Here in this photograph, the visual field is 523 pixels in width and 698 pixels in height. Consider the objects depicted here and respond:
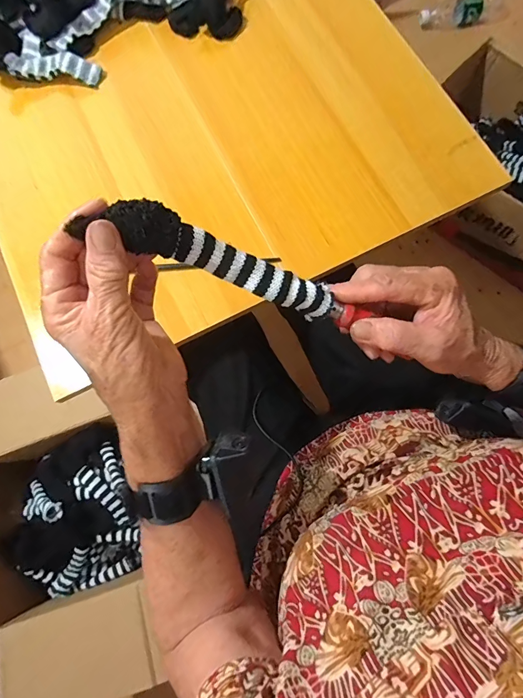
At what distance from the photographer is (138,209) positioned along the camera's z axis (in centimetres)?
22.0

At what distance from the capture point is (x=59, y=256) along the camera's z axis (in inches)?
9.42

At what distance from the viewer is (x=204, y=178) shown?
0.491m

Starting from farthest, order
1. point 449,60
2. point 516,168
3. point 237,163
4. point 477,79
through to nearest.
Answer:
point 449,60 > point 477,79 > point 516,168 > point 237,163

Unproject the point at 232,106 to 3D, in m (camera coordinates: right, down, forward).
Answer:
(-0.039, -0.323, 0.517)

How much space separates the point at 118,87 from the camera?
1.757 feet

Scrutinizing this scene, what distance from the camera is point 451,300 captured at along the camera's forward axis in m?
0.276

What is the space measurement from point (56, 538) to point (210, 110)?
2.349 feet

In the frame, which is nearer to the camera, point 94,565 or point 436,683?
point 436,683

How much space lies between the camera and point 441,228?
3.292 ft

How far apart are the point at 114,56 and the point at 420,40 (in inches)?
48.15

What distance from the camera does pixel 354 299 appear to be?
10.95 inches

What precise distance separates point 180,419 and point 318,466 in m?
0.194

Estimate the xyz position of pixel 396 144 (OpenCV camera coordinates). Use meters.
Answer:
(0.170, -0.257, 0.486)

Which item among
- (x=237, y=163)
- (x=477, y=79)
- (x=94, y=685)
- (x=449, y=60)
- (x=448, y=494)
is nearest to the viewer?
(x=448, y=494)

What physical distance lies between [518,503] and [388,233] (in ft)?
1.020

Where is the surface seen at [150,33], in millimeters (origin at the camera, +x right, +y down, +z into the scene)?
(-159, -450, 554)

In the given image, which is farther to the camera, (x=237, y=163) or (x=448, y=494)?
(x=237, y=163)

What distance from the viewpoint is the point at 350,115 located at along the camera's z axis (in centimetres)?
50.1

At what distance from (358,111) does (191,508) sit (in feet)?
1.676

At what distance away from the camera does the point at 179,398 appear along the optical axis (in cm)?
26.5

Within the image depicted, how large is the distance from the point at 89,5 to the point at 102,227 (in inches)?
21.53

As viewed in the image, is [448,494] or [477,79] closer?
[448,494]
